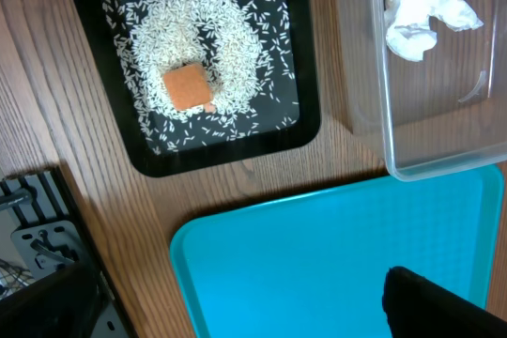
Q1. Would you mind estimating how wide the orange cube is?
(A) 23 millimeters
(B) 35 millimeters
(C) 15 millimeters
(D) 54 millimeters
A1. B

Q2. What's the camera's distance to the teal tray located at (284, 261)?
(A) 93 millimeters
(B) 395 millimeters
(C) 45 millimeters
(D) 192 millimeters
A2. B

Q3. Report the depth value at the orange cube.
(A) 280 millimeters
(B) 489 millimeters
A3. A

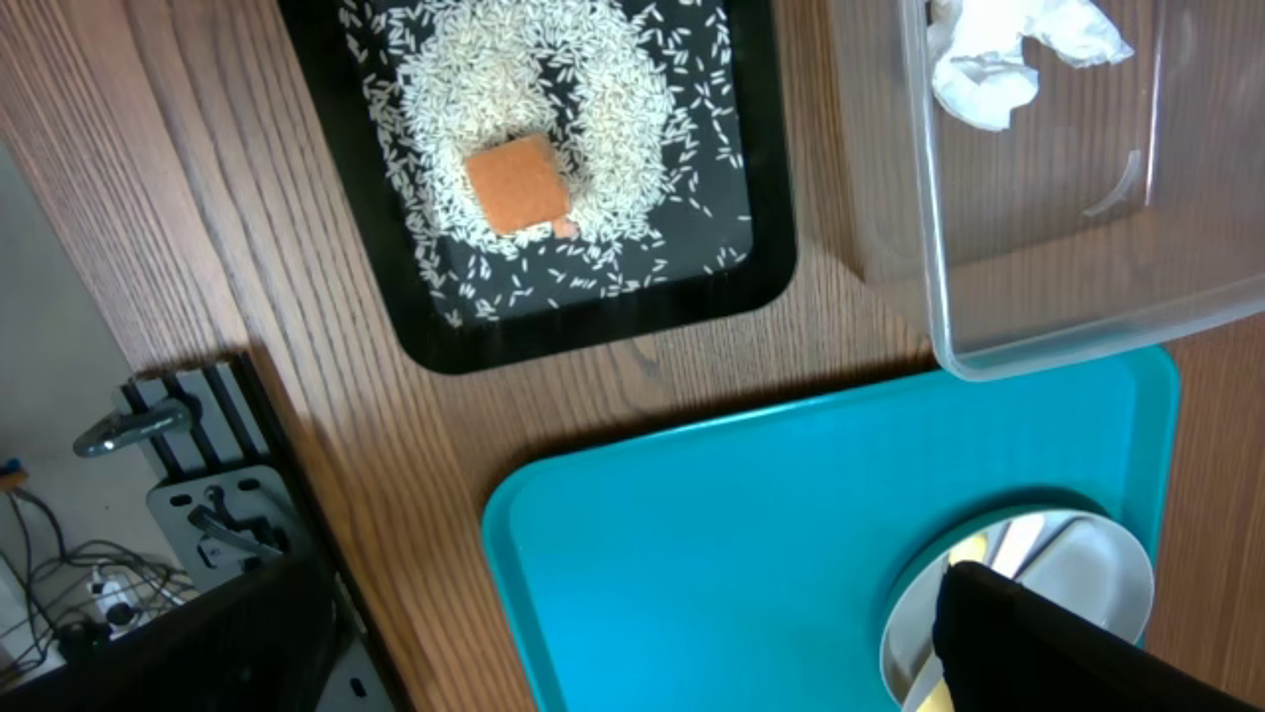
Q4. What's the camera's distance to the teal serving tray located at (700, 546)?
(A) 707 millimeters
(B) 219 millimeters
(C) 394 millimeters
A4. C

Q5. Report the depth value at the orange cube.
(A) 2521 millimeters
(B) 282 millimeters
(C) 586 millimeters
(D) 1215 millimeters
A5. B

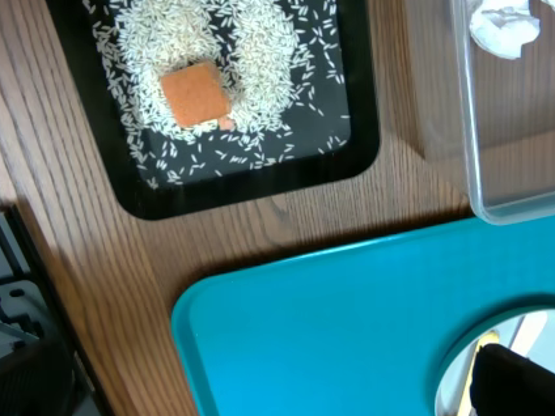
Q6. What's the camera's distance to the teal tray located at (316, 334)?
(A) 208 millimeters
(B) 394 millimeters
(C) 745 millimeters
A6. B

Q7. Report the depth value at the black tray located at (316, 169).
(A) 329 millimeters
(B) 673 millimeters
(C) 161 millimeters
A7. A

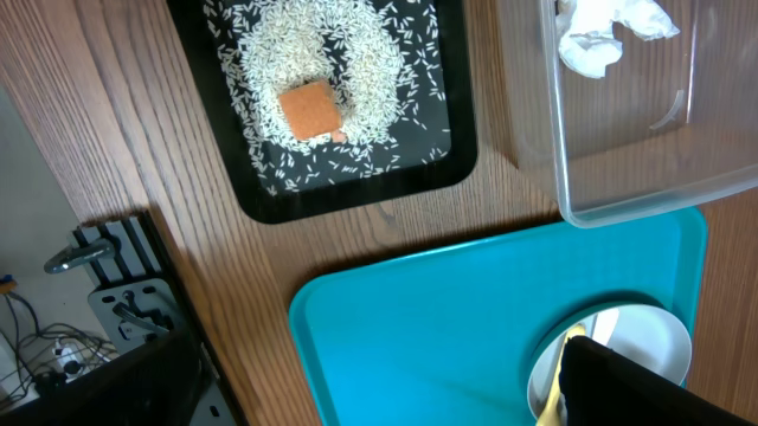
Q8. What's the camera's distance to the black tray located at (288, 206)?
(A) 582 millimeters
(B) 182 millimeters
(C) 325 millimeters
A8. C

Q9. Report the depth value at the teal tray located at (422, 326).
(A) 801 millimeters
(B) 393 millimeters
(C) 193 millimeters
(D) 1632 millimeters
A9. B

